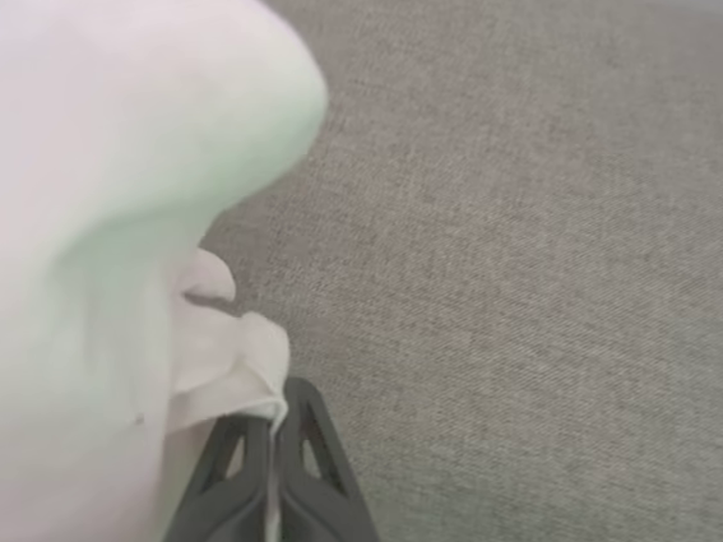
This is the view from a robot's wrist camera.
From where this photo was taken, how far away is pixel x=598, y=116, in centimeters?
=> 23 centimeters
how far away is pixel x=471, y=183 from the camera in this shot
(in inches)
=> 8 inches
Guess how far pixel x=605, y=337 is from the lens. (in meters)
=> 0.19 meters
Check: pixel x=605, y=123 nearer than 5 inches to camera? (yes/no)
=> no
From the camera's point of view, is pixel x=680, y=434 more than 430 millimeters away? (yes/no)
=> no
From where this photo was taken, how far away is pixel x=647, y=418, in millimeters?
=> 180 millimeters
